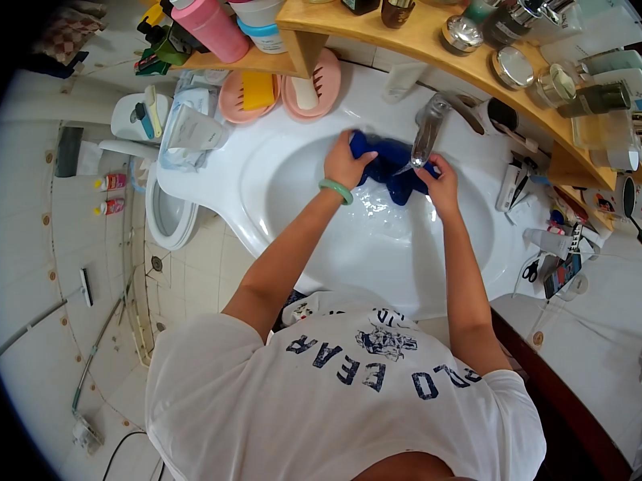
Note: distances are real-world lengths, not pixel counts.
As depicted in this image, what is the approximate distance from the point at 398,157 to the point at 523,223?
0.369 m

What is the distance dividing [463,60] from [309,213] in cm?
30.3

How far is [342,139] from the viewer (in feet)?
1.388

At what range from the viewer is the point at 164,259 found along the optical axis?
1.601 m

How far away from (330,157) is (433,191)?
0.199 metres

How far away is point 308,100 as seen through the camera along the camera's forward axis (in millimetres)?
426

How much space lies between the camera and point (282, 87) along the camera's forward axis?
42.2cm

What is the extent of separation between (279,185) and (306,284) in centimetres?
23.3

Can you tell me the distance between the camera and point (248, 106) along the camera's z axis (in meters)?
0.429

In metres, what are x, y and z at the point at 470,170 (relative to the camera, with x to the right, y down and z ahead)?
(0.333, -0.162, 0.466)

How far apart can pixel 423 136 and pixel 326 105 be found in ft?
0.628

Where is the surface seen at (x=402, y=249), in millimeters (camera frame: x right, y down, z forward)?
(218, 25, 632)

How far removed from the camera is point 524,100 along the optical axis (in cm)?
14.3

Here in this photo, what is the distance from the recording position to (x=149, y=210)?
1035 millimetres

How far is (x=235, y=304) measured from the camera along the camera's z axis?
321 mm

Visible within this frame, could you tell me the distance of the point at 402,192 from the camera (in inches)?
23.80

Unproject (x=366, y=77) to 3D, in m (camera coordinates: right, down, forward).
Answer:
(0.085, -0.343, 0.428)
